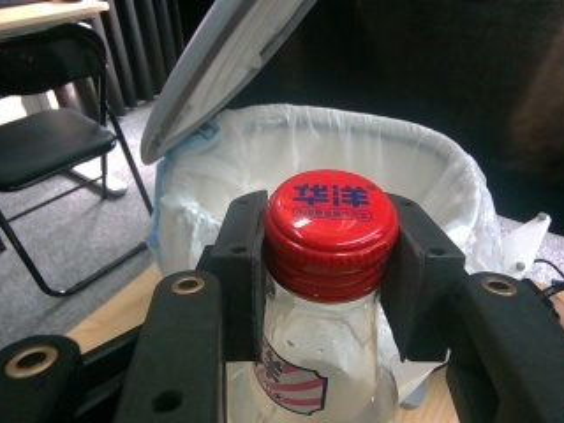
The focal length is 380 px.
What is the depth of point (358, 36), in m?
1.236
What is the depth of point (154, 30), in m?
2.202
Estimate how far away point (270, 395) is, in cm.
10.3
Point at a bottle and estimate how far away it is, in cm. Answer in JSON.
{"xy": [319, 379], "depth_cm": 9.3}
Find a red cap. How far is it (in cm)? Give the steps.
Position in the image: (330, 215)
Edge pixels: (265, 214), (387, 255)
Apparent size = √((387 - 265)² + (255 - 214)²) = 129 px
Physical size ≈ 2.9 cm
Depth = focal length · physical size / apparent size = 380 · 2.9 / 129 = 8.5 cm
